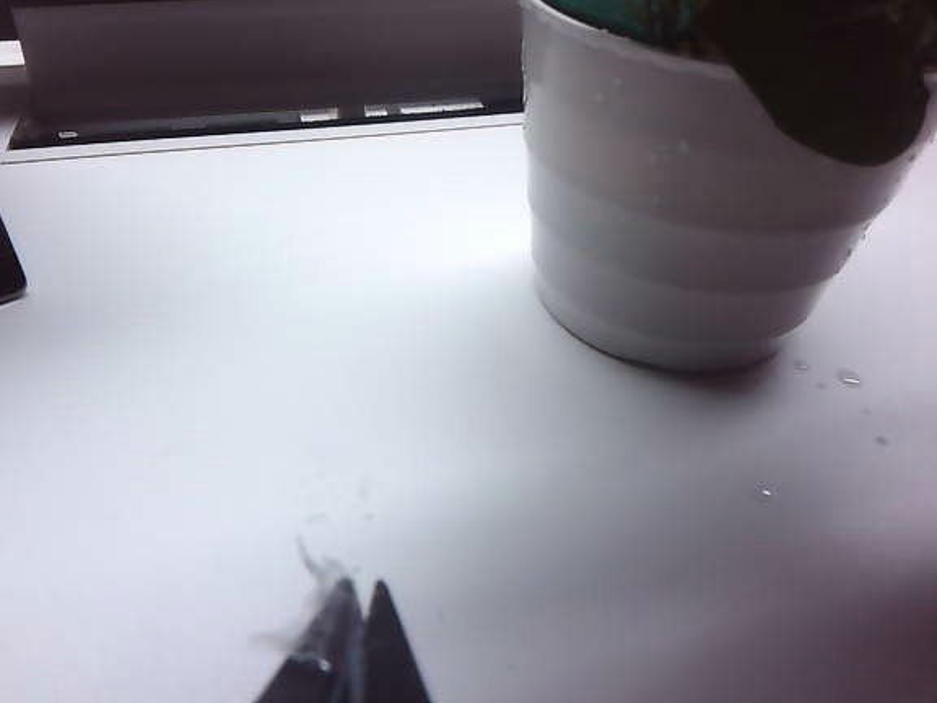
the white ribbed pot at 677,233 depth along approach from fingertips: 17.0 centimetres.
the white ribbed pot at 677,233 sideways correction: Right 9.2 centimetres.
